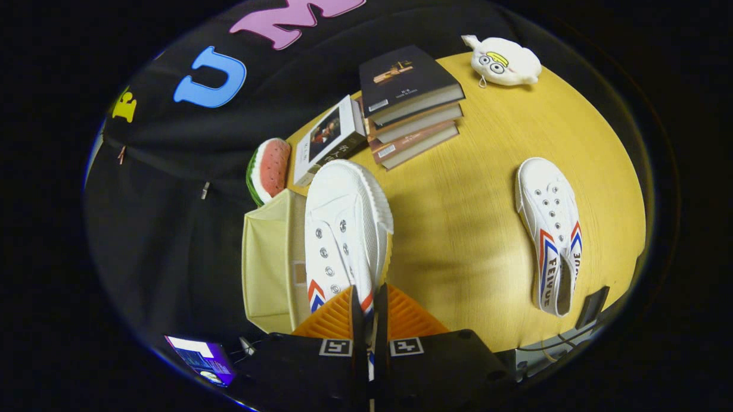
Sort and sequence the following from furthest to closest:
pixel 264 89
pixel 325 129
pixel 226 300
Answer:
pixel 226 300 > pixel 264 89 > pixel 325 129

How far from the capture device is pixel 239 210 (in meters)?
1.014

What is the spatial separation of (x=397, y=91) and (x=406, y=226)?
10.85 inches

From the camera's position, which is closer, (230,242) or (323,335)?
(323,335)

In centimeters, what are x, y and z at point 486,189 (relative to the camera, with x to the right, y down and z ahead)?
(19.0, -3.1, 26.8)

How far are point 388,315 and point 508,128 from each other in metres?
0.379

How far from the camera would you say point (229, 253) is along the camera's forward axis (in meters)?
0.888

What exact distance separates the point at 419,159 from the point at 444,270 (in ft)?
0.773

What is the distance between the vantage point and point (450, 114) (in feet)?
0.905

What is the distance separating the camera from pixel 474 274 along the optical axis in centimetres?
24.6

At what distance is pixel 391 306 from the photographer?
100 mm

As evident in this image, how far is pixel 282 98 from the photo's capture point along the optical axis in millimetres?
624

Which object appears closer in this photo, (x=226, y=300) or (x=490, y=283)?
(x=490, y=283)

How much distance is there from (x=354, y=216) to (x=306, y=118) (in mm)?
807

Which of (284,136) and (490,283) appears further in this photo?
(284,136)

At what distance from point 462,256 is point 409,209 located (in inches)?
5.36

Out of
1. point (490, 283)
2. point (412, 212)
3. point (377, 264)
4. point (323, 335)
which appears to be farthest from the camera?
point (412, 212)

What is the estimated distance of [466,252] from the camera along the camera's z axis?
265 millimetres

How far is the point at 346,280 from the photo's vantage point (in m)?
0.129

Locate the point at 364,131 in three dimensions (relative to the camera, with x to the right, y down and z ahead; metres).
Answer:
(-0.005, -0.187, 0.397)

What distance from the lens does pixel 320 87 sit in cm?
61.3

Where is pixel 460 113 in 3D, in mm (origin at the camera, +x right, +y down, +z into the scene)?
(160, -184, 272)

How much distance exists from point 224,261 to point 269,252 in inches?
30.52
